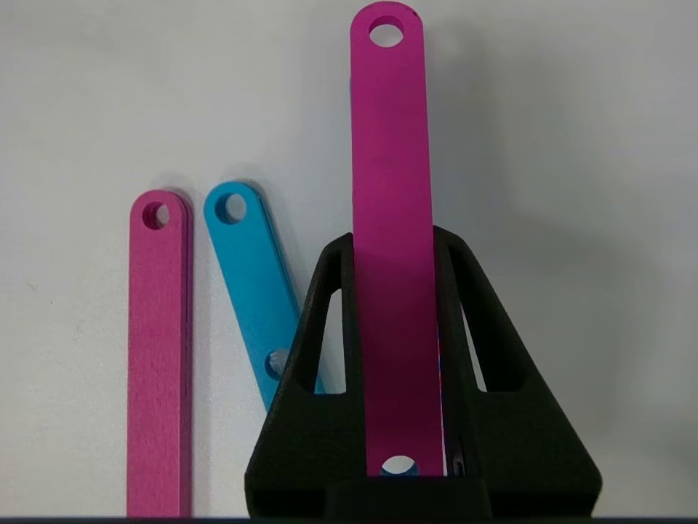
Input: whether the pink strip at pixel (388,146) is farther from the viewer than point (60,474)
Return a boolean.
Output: false
